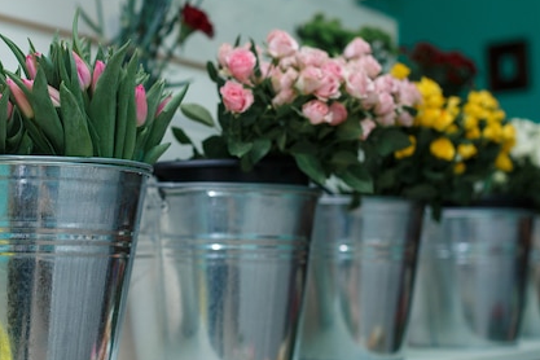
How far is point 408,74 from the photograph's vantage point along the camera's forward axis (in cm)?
149

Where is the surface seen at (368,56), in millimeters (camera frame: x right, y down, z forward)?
(121, -153, 1236)

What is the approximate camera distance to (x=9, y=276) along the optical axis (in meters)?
0.84

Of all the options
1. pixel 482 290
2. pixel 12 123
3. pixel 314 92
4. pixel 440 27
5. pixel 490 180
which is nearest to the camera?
pixel 12 123

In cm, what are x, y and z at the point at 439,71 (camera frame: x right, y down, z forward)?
(27, -18, 162)

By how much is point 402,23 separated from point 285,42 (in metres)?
2.83

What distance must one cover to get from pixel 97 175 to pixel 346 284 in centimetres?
55

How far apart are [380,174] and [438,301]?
38cm

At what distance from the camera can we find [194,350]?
111 centimetres

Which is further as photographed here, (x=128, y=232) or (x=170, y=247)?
(x=170, y=247)

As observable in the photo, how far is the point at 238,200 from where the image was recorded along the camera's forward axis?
1.10 meters

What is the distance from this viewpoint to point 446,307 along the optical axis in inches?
64.9

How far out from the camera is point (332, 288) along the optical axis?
1350mm

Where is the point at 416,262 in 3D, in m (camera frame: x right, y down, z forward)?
(0.21, 0.12, 1.41)

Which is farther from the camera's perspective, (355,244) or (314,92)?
(355,244)

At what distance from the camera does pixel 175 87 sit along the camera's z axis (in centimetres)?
147

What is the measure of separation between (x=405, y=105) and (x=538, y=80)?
2.31 m

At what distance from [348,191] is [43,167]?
0.61 meters

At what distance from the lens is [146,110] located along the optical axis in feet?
3.02

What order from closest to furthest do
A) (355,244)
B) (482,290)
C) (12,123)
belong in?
(12,123)
(355,244)
(482,290)

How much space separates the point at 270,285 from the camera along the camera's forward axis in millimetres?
1109

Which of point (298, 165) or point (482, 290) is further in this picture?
point (482, 290)

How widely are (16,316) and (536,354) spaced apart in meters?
1.06
